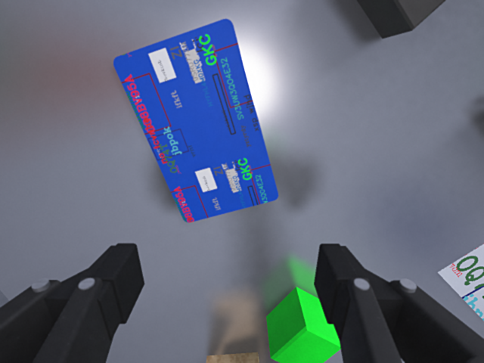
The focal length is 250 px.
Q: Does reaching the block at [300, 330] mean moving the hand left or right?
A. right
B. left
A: A.
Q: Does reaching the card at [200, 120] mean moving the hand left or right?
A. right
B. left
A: B.
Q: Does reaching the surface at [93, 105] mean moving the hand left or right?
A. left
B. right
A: A.
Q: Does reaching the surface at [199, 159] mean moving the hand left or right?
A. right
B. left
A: B.
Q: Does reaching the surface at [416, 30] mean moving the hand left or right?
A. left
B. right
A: B.
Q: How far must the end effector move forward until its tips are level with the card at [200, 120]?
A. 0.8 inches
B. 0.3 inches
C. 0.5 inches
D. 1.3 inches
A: D.
